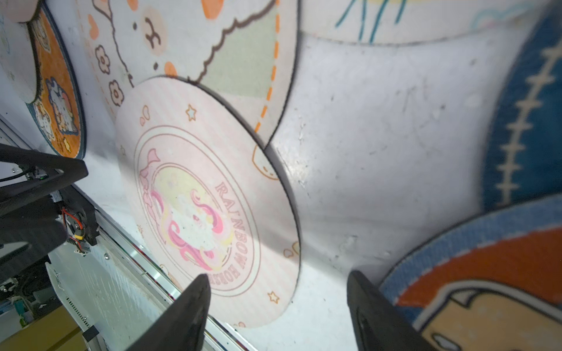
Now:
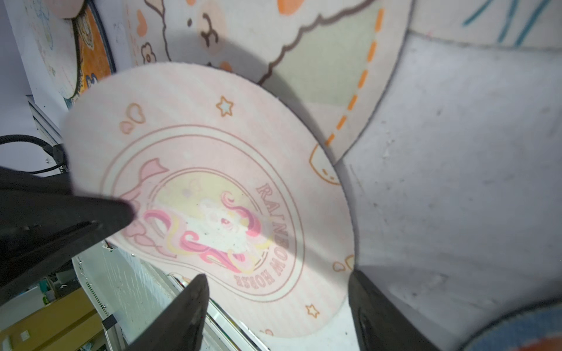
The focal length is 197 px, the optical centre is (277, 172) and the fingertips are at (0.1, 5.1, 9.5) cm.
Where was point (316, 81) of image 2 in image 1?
[240, 77]
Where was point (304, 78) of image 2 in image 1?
[231, 75]
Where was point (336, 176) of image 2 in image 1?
[273, 171]
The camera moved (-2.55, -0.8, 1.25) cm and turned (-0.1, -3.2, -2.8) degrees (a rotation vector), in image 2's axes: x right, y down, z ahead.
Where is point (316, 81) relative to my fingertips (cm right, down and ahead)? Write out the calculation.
In image 1: (240, 77)
Lens distortion: small
Corrected for the turn = (240, 77) rotated by (0.1, 3.2, 2.8) degrees = (256, 76)
Parallax in x = 256 - 316 = -60 px
Pixels from centre = 256 - 277 = -21 px
Depth = (focal length × move right - pixels from centre × move ahead) / parallax = (197 × (-2.55) - (-21) × 1.25) / (-60) = (-502.35 - (-26.25)) / (-60) = -476.1 / (-60) = 7.9 cm
Right of the camera ≈ 1.6 cm
Down from the camera ≈ -3.4 cm
From the fingertips = (right, down, depth) - fingertips = (1.6, -3.4, 7.9) - (0.1, 5.1, 9.5) = (1.5, -8.5, -1.6) cm
Would closing now pinch that exact spot? no
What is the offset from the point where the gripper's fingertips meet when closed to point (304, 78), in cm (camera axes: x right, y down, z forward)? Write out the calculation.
In image 1: (231, 75)
Lens distortion: small
Corrected for the turn = (231, 75) rotated by (0.1, 3.2, 2.8) degrees = (247, 74)
Parallax in x = 247 - 304 = -57 px
Pixels from centre = 247 - 277 = -30 px
Depth = (focal length × move right - pixels from centre × move ahead) / parallax = (197 × (-2.55) - (-30) × 1.25) / (-57) = (-502.35 - (-37.5)) / (-57) = -464.85 / (-57) = 8.2 cm
Right of the camera ≈ 1.1 cm
Down from the camera ≈ -3.6 cm
From the fingertips = (right, down, depth) - fingertips = (1.1, -3.6, 8.2) - (0.1, 5.1, 9.5) = (1.0, -8.7, -1.3) cm
Would closing now pinch that exact spot? no
